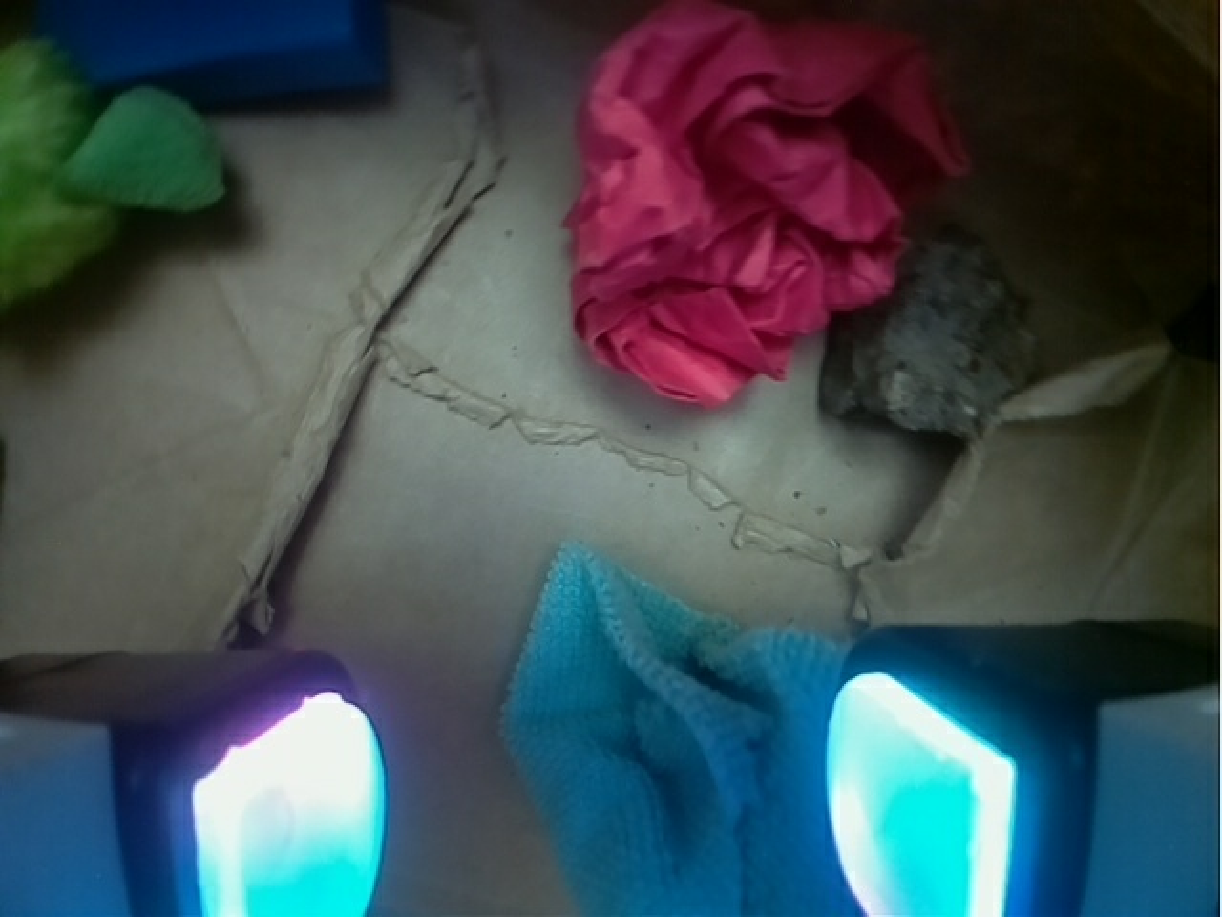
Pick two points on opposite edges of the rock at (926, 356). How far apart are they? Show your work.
True size ≈ 3.3 cm
Edges: (865, 413), (1007, 282)
Size in pixels = √((1007 - 865)² + (413 - 282)²) = 193 px
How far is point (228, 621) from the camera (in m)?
0.110
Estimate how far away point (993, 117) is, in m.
0.108
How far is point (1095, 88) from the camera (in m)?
0.096
